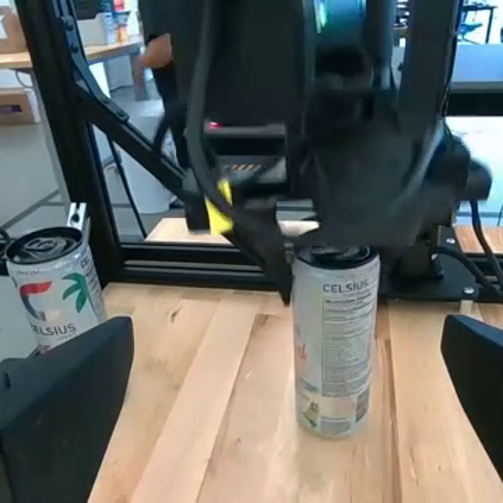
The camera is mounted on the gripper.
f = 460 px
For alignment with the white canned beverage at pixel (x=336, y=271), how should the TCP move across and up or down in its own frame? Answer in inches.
1.5 in to the right / 1.8 in down.
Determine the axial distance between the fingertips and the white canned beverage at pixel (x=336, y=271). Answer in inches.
Approximately 5.8 in.
